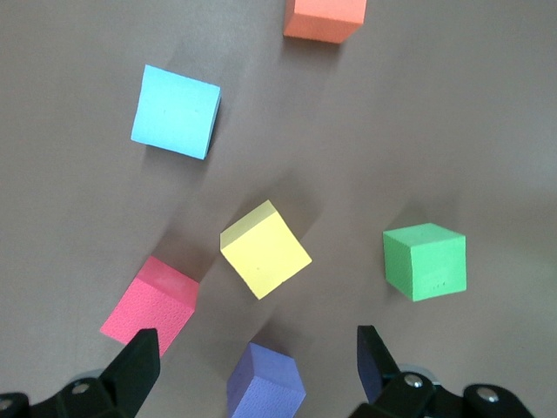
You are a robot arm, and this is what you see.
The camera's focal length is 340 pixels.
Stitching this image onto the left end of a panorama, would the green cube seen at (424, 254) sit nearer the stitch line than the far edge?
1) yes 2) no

1

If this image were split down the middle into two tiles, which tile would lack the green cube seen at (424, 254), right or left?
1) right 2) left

2

